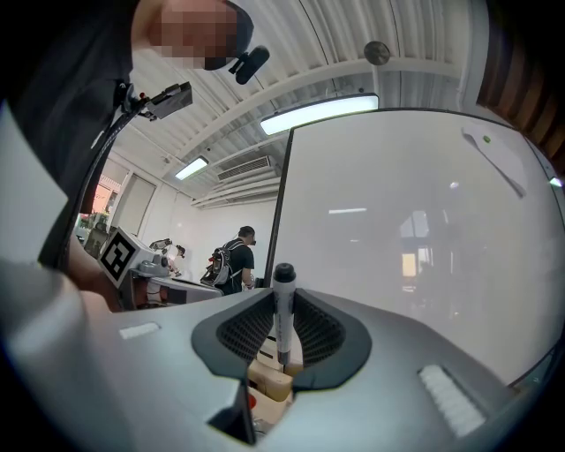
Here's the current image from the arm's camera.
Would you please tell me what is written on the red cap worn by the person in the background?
The cap that person is wearing is actually black rather than red, and no writing can be made out on it.
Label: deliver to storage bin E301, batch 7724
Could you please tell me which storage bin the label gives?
The label gives storage bin E301.
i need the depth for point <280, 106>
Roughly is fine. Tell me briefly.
Around 126 centimetres.
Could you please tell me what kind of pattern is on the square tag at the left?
It has a blocky black-and-white pattern, like a fiducial marker.
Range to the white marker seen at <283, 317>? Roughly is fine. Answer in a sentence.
The depth is 10 centimetres.
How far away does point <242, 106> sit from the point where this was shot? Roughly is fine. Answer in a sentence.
It's about 115 centimetres away.
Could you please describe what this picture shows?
A gripper with dark, textured fingers holds a marker in a room with a large whiteboard, with one person close by at the upper left and another wearing a backpack in the background.
